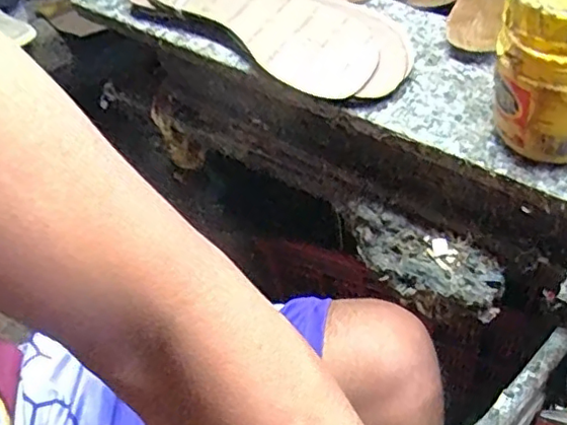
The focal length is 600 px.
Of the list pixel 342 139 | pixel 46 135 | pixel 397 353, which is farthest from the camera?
pixel 342 139

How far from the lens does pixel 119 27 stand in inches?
26.45

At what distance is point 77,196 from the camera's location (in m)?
0.245

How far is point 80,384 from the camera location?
487 mm

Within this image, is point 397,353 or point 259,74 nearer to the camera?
point 397,353

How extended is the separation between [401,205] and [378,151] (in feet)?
0.168

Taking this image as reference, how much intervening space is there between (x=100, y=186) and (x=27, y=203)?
0.026 m

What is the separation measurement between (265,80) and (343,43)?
76 mm

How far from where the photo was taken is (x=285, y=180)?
0.621 meters

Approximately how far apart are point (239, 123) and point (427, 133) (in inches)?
8.41

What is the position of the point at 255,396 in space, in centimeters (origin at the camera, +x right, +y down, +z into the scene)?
(-1.1, 7.8, 25.3)

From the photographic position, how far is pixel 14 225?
0.236 metres

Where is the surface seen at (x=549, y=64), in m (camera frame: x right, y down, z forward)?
(0.166, -0.093, 0.366)

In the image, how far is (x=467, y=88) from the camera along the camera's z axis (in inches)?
19.49

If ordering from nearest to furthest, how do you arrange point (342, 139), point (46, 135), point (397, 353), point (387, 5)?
point (46, 135) < point (397, 353) < point (342, 139) < point (387, 5)

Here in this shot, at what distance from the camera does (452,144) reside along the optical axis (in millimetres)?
456

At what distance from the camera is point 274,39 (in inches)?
22.01

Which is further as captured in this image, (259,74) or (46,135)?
(259,74)

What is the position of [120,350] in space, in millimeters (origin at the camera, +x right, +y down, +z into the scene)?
(-65, 58, 261)

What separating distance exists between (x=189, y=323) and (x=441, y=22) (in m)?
0.402

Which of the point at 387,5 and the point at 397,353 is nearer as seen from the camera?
the point at 397,353

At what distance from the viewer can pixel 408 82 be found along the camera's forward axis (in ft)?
1.662

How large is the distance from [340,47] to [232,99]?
12.5cm
